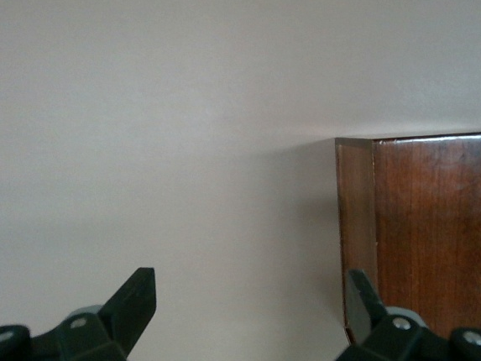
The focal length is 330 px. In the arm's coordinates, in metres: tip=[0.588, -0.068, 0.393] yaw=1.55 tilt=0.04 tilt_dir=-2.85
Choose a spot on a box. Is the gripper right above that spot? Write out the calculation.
Box: at (453, 235)
Spot straight below the gripper: (268, 187)
Error right in the image ≈ 0.206 m
Error up in the image ≈ -0.029 m
Image right, in the arm's axes = (cos(yaw), sin(yaw)) = (cos(1.55), sin(1.55)) = (0.021, 1.000)
Image up, in the arm's axes = (-sin(yaw), cos(yaw)) = (-1.000, 0.021)
Move = error right × image right + error up × image up = 0.206 × (0.021, 1.000) + (-0.029) × (-1.000, 0.021) = (0.033, 0.205) m
New position = tip + move = (0.588, -0.068) + (0.033, 0.205) = (0.621, 0.137) m
Distance to move = √(0.033² + 0.205²) = 0.208 m
Lined up (within 0.02 m)? 0.208 ≥ 0.02, so no
